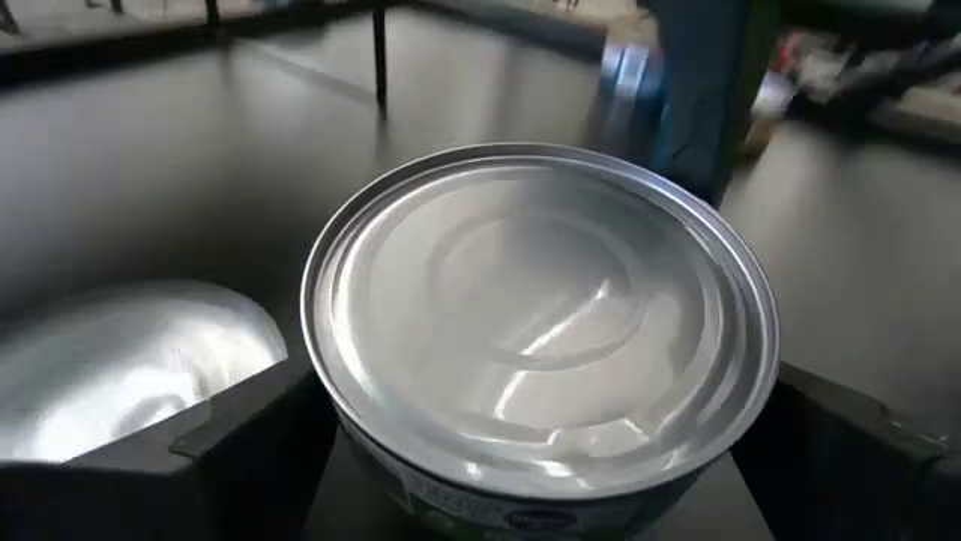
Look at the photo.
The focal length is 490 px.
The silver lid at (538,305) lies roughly 26 mm from the fingertips.
